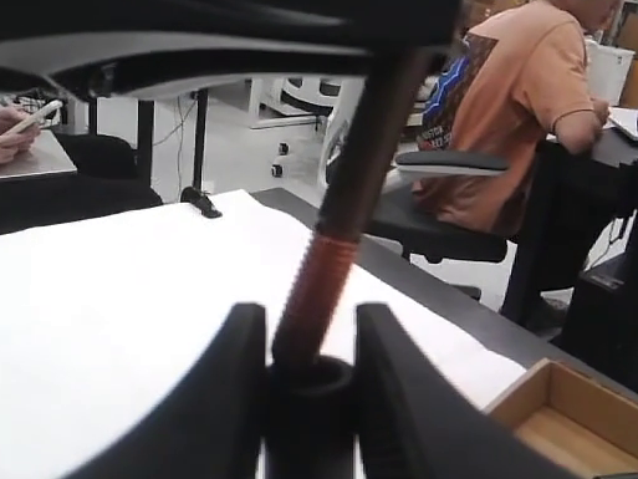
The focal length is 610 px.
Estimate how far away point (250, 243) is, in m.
0.730
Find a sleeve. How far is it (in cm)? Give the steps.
Pixel: (551, 87)
Edges: (533, 50), (592, 109)
Size in pixels = sqrt((592 - 533)^2 + (109 - 50)^2) = 83 px
Physical size: about 19.9 cm
Depth = focal length * physical size / size in pixels = 610 * 19.9 / 83 = 146.3 cm
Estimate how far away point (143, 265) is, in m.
0.648
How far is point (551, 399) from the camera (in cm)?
51.1
